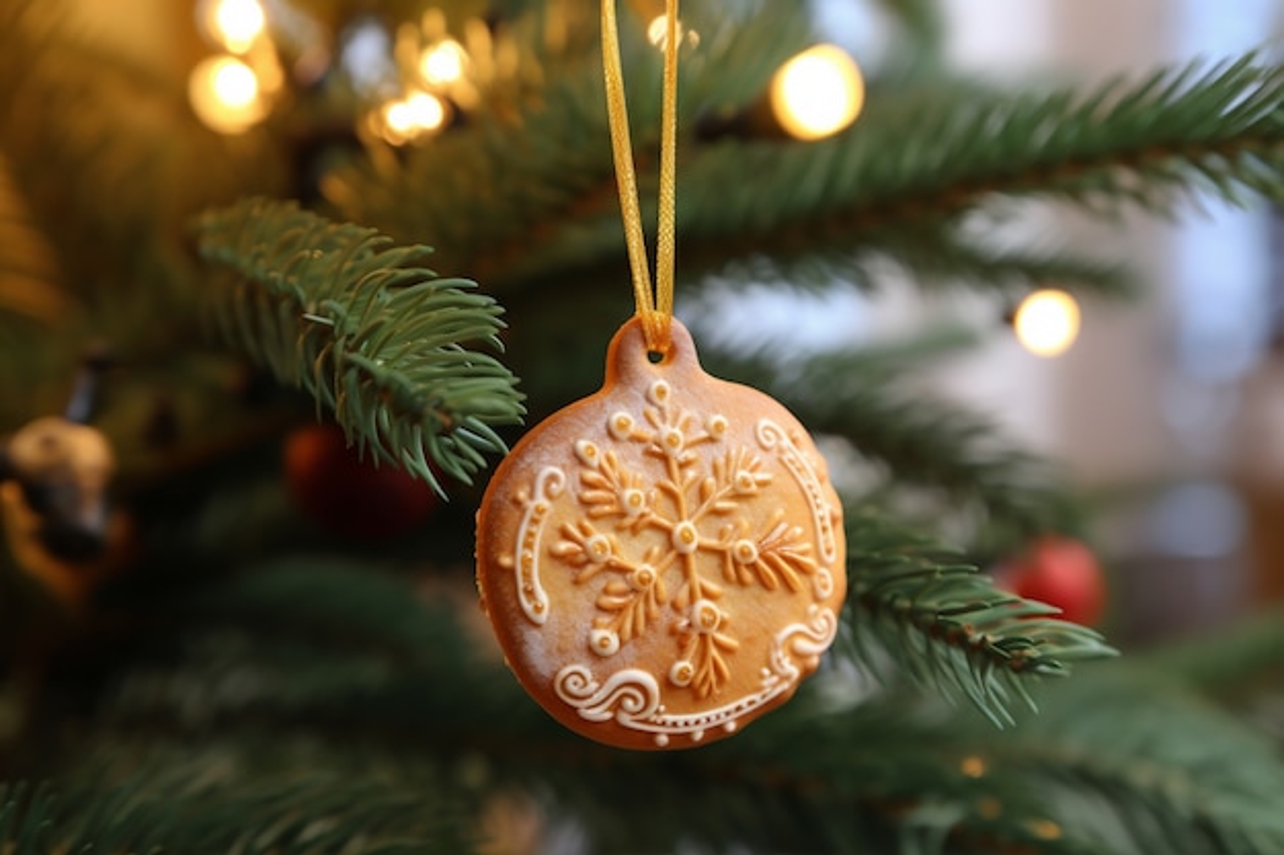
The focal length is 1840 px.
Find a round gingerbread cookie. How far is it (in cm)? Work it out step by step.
Pixel: (663, 552)
Edge pixels: (647, 745), (679, 327)
Size in pixels = sqrt((679 - 647)^2 + (745 - 327)^2) = 419 px
True size: about 8.4 cm
Distance from the camera = focal length * true size / size in pixels = 1840 * 8.4 / 419 = 36.9 cm
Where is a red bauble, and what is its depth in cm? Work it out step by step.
Pixel: (351, 486)
Edge pixels: (284, 450), (423, 521)
Size in pixels = sqrt((423 - 284)^2 + (521 - 450)^2) = 156 px
True size: about 3.9 cm
Distance from the camera = focal length * true size / size in pixels = 1840 * 3.9 / 156 = 46.0 cm
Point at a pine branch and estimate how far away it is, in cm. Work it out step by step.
Pixel: (915, 437)
Edge pixels: (706, 355), (1079, 527)
Size in pixels = sqrt((1079 - 706)^2 + (527 - 355)^2) = 411 px
True size: about 11.4 cm
Distance from the camera = focal length * true size / size in pixels = 1840 * 11.4 / 411 = 51.0 cm
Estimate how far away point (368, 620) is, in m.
0.529
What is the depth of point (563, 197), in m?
0.416
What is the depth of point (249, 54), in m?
0.535
